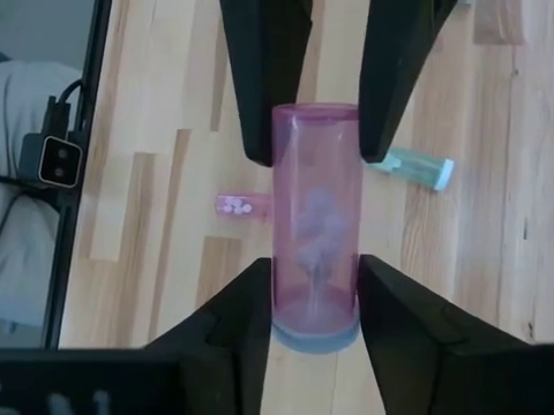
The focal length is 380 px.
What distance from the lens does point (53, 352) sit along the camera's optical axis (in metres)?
0.036

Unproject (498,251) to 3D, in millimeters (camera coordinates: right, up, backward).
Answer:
(178, -36, -298)

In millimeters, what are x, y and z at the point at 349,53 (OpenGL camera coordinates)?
(66, 141, -341)

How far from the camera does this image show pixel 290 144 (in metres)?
0.087

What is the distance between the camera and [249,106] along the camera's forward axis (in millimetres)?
92

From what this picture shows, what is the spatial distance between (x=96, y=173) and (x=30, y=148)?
63 mm

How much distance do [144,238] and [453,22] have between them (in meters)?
0.344

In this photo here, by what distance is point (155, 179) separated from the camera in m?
0.370

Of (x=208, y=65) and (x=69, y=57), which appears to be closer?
(x=208, y=65)

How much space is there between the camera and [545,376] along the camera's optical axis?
0.038 m

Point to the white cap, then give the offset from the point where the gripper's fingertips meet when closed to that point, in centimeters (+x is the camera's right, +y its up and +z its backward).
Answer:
(316,344), offset (-0.1, -1.6, 1.4)

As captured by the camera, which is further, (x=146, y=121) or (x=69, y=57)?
(x=69, y=57)

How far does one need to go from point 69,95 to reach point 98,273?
0.606 ft

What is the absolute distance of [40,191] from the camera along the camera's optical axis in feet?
2.213

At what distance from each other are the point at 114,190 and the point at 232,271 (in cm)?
14.9

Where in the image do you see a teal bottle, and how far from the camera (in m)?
(418, 168), 0.302 m

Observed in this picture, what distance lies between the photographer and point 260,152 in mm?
93

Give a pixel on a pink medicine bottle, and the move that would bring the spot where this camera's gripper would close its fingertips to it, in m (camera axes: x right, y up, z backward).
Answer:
[316, 219], offset (-0.001, 0.016, 0.018)

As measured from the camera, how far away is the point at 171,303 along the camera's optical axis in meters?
0.353

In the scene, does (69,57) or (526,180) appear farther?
(69,57)
